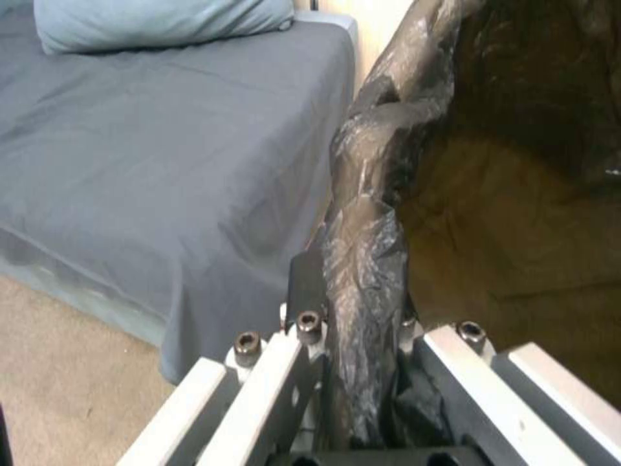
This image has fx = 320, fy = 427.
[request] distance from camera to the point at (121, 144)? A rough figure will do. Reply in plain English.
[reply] The point at (121, 144) appears at a camera distance of 51 cm.
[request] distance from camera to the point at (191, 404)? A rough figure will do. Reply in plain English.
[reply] The point at (191, 404) appears at a camera distance of 8 cm.
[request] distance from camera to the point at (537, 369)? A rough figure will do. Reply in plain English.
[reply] The point at (537, 369) appears at a camera distance of 8 cm.
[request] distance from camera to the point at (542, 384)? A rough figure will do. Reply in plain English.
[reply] The point at (542, 384) appears at a camera distance of 7 cm.
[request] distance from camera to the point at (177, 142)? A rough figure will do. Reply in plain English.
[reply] The point at (177, 142) appears at a camera distance of 50 cm.
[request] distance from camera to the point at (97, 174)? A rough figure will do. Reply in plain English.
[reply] The point at (97, 174) appears at a camera distance of 46 cm.
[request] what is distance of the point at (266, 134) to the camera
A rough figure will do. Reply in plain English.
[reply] In camera coordinates, the point at (266, 134) has a depth of 50 cm.
